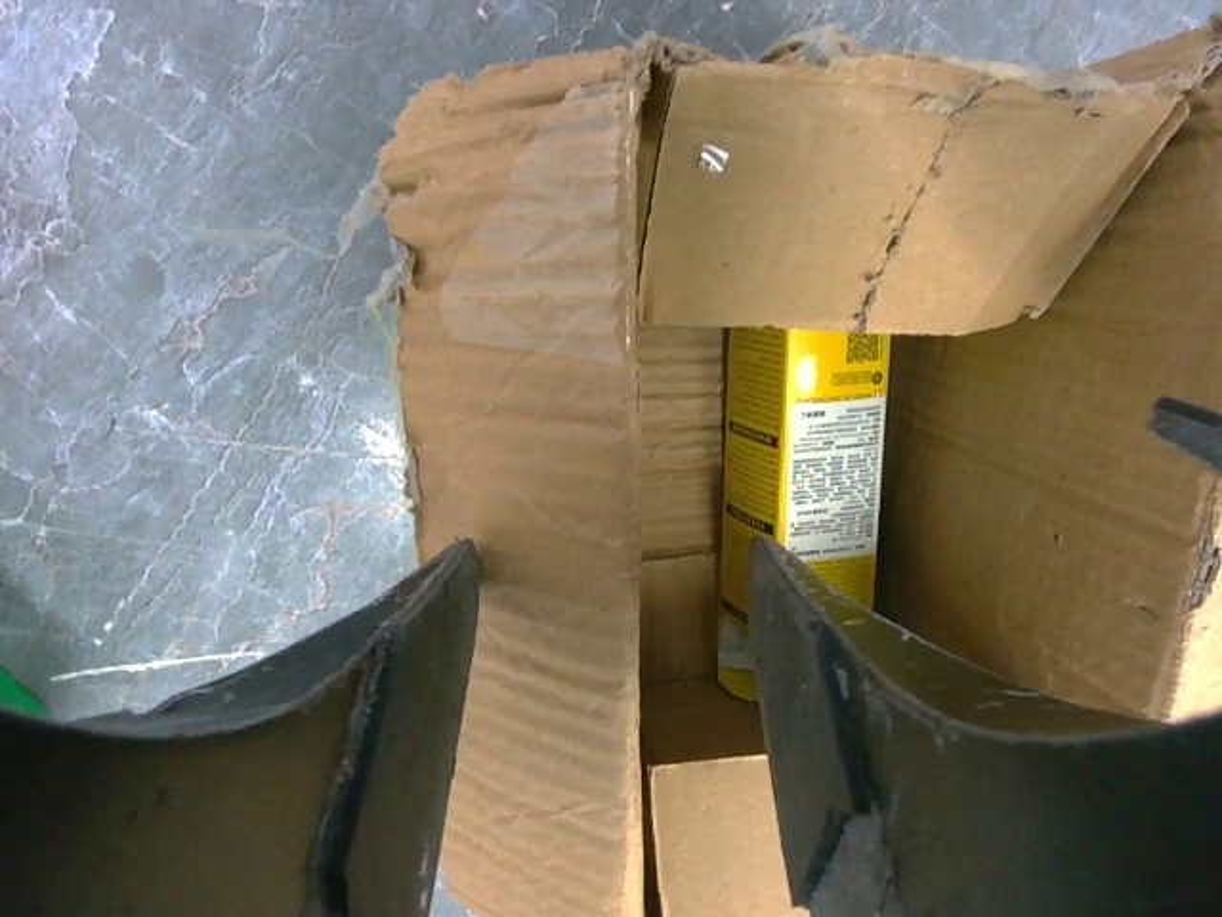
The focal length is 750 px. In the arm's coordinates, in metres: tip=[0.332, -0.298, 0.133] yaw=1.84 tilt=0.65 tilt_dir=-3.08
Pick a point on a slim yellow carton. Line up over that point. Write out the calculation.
Slim yellow carton: pixel (802, 488)
Spot straight below the gripper: (611, 558)
Offset right in the picture ≈ 0.074 m
Offset up in the picture ≈ -0.011 m, ignoring height (the point only appears above the landing spot because of the viewpoint)
Picture right, in the arm's axes = (cos(yaw), sin(yaw)) = (cos(1.84), sin(1.84)) = (-0.266, 0.964)
Picture up, in the arm's axes = (-sin(yaw), cos(yaw)) = (-0.964, -0.266)
Move = offset right × picture right + offset up × picture up = 0.074 × (-0.266, 0.964) + (-0.011) × (-0.964, -0.266) = (-0.009, 0.074) m
Goal = tip + move = (0.332, -0.298) + (-0.009, 0.074) = (0.323, -0.224) m
Distance to move = √((-0.009)² + 0.074²) = 0.075 m
Lined up before moving (within 0.02 m)? 0.075 ≥ 0.02, so no
